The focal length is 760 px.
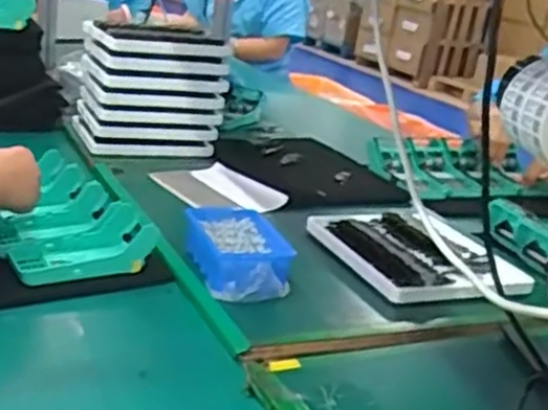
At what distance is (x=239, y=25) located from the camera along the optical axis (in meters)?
2.683

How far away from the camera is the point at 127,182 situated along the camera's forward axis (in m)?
1.240

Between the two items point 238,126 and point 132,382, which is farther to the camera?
point 238,126

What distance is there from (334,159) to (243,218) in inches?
17.22

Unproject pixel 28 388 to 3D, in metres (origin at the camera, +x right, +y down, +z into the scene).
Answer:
(-0.262, 0.198, 0.788)

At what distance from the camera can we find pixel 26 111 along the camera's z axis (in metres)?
1.415

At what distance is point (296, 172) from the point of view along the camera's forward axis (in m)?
1.359

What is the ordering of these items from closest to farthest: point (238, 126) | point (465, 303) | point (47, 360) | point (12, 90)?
point (47, 360) → point (465, 303) → point (12, 90) → point (238, 126)

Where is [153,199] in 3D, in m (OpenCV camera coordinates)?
(-0.196, -0.009, 1.215)

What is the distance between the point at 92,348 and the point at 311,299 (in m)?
0.261

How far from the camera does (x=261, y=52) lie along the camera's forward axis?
2.808m

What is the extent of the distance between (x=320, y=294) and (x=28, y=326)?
0.341m

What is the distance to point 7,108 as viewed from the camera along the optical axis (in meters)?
1.393

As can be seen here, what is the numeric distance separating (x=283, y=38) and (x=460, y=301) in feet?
6.444

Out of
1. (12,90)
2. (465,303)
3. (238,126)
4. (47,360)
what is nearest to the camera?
(47,360)

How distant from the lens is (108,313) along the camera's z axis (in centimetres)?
83.0

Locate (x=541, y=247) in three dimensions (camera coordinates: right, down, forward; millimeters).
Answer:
(360, 58, 1093)

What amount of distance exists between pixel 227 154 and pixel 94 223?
0.448 meters

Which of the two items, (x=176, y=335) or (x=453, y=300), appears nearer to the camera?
(x=176, y=335)

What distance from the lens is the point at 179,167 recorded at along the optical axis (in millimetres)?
1300

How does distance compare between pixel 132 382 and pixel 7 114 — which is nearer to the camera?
pixel 132 382

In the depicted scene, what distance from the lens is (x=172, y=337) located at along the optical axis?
82.0 cm

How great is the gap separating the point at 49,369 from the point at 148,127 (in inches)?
23.42
